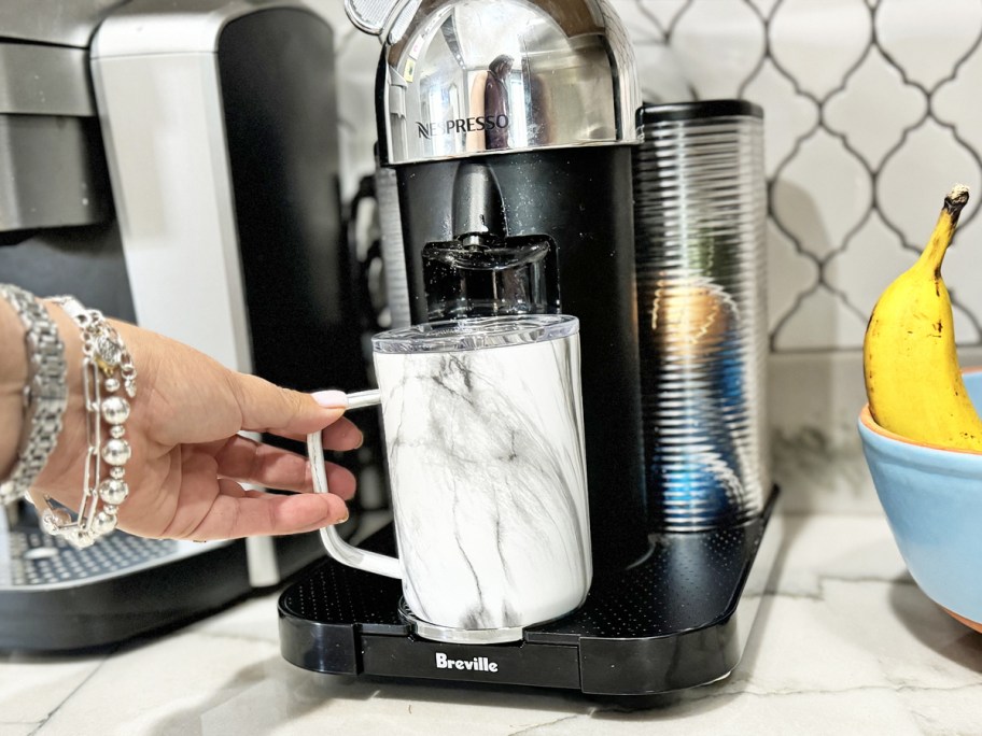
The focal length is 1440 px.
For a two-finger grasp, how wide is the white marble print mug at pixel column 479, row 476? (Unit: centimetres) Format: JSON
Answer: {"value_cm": 12.6}
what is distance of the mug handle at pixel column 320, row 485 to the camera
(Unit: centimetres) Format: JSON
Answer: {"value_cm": 60.1}
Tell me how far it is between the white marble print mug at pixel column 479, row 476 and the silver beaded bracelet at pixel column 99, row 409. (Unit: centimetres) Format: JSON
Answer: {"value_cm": 14.6}
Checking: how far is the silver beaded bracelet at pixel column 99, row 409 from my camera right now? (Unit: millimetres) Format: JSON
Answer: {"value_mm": 541}
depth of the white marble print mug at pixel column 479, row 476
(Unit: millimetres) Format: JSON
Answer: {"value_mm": 553}
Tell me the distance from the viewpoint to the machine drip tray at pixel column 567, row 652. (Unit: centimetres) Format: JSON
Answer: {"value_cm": 57.0}
